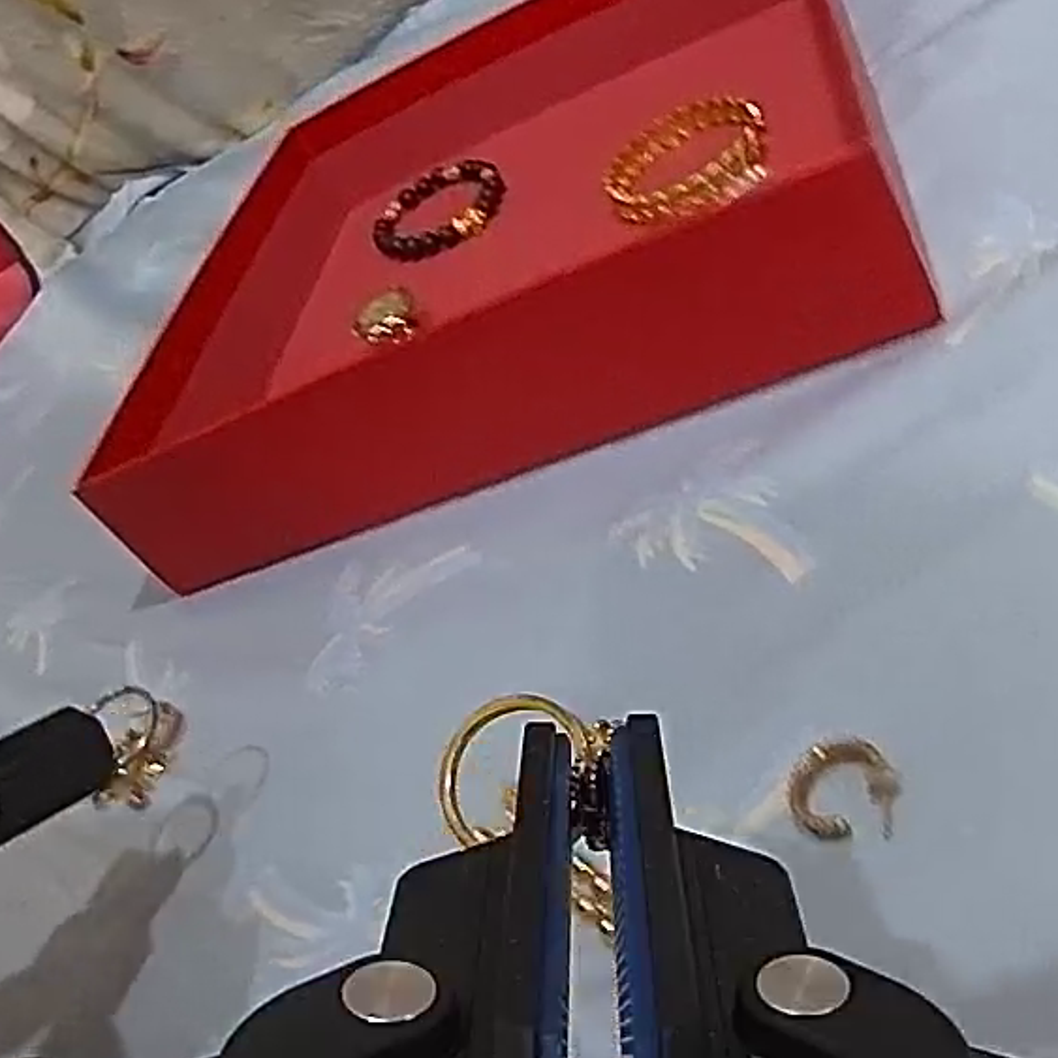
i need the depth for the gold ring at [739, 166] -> 35 cm
